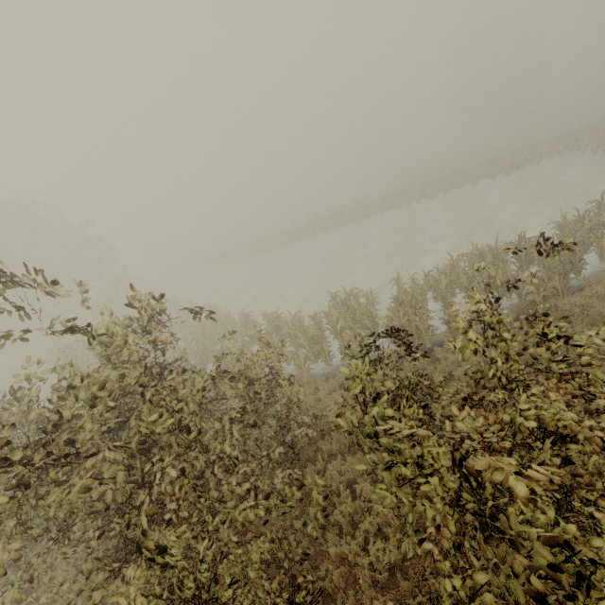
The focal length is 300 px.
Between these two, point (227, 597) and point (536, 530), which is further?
point (227, 597)

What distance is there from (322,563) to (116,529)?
4.25 m

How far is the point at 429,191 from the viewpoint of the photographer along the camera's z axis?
104ft

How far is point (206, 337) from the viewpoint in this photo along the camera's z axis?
18047 mm

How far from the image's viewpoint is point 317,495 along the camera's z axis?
5531 mm

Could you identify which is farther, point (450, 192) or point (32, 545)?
point (450, 192)

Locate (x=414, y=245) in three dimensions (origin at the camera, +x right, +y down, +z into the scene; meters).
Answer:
(8.61, -4.40, 23.25)

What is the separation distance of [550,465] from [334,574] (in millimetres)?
5456

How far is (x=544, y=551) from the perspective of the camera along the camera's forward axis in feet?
5.24

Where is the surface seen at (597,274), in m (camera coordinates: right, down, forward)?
(10.15, -0.96, 10.40)

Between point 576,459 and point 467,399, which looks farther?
point 576,459

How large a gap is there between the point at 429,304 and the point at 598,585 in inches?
525

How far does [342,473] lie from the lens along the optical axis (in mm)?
7773

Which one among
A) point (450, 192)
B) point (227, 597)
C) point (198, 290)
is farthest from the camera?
point (198, 290)

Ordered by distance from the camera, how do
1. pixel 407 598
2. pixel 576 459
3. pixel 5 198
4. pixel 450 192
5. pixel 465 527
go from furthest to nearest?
pixel 450 192
pixel 5 198
pixel 576 459
pixel 407 598
pixel 465 527

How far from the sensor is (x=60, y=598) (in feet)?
24.8

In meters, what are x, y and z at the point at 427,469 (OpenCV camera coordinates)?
(1.17, 1.56, 2.83)
